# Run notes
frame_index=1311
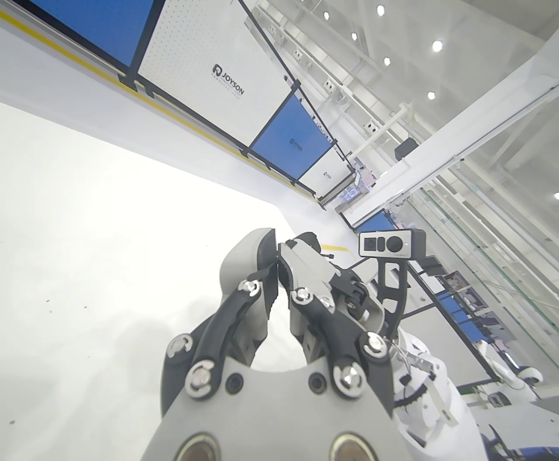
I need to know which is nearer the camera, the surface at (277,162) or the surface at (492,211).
surface at (277,162)
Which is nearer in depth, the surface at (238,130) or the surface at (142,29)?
surface at (142,29)
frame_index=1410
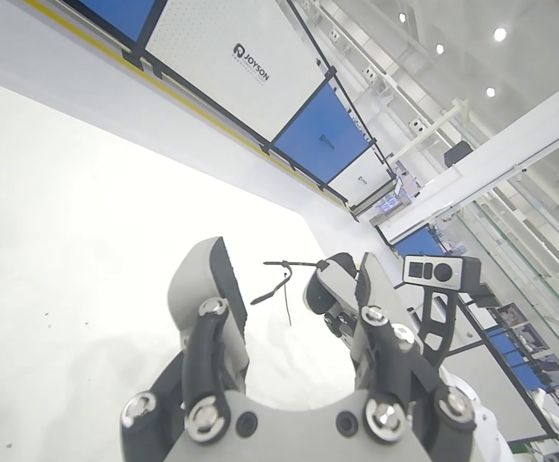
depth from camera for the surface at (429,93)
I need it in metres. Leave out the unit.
4.32
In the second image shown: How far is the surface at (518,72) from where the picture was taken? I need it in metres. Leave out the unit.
2.82
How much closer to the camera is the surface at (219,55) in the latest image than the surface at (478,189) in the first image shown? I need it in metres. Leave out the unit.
1.74
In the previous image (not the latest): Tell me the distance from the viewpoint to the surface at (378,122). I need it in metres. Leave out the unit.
3.95
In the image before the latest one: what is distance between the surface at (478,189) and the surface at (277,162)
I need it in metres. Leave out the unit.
3.70
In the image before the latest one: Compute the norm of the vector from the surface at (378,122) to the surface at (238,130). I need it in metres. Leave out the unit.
3.36
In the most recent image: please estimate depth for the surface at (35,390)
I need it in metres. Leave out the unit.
0.17
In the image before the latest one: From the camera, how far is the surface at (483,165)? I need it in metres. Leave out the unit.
3.31
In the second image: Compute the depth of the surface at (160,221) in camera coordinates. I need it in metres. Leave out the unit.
0.36
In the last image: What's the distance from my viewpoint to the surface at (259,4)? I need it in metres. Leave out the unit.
1.52
